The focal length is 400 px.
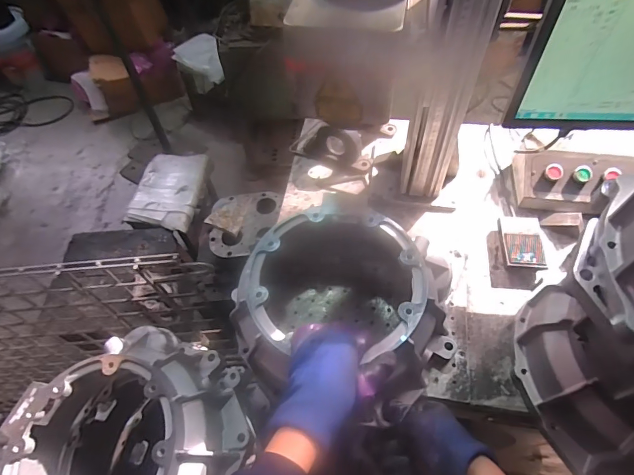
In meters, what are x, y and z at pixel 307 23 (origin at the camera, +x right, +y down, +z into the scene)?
(-0.008, -0.181, 0.335)

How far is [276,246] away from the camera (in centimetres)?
58.3

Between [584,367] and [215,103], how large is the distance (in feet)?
6.592

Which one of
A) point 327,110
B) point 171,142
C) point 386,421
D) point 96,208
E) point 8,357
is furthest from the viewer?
point 171,142

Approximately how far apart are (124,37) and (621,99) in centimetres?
218.5

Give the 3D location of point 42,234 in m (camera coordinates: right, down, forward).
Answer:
(-1.170, -0.012, 1.693)

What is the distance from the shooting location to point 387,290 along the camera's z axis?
0.656m

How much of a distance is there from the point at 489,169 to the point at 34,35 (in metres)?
2.414

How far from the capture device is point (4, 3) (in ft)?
6.626

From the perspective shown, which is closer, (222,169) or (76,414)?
(76,414)

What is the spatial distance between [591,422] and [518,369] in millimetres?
107

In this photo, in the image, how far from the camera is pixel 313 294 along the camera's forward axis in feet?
2.215

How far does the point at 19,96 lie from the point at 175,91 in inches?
32.53

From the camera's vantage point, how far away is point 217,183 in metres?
2.055

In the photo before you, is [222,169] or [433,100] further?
[222,169]

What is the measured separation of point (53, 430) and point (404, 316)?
592 millimetres

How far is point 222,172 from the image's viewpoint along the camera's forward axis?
2.082m

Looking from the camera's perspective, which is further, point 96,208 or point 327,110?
point 96,208

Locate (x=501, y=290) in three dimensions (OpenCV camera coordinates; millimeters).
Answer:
(313, 90, 673)

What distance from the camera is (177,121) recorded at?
2116 mm

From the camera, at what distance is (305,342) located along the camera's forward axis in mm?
466

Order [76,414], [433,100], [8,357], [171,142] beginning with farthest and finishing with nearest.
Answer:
1. [171,142]
2. [8,357]
3. [76,414]
4. [433,100]

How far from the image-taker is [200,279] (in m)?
1.257
